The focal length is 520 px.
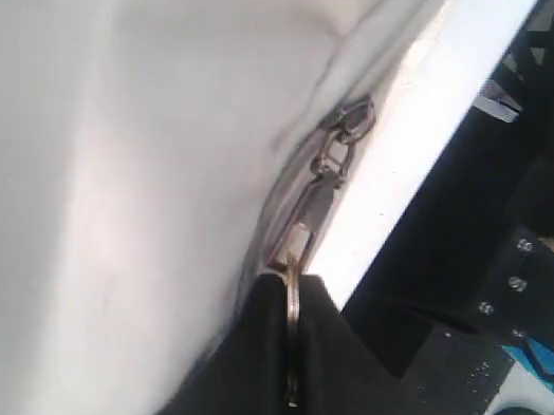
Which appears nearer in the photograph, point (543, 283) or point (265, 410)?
point (265, 410)

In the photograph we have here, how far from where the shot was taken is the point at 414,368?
47.5cm

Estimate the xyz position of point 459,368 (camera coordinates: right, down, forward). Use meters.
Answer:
(0.168, 0.148, 0.493)

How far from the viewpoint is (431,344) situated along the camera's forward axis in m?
0.478

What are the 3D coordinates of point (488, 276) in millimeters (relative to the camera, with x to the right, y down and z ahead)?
(146, 47, 364)

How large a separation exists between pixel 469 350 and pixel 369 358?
45.4 centimetres

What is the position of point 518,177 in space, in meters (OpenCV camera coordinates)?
(0.206, -0.026, 0.445)

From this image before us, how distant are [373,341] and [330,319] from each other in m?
0.384

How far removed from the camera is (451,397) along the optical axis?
1.628 ft

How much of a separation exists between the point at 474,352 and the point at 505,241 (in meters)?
0.175

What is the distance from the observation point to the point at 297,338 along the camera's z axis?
9.6 cm

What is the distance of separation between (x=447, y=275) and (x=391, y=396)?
1.108 ft

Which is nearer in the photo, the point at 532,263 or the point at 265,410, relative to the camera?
the point at 265,410

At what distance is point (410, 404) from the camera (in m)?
0.071

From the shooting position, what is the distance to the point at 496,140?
436 millimetres

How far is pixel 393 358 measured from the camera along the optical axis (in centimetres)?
47.1

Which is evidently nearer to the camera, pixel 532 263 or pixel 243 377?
pixel 243 377

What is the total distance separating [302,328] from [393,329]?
1.288 feet

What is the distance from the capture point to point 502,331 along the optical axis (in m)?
0.353

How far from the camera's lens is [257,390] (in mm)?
75
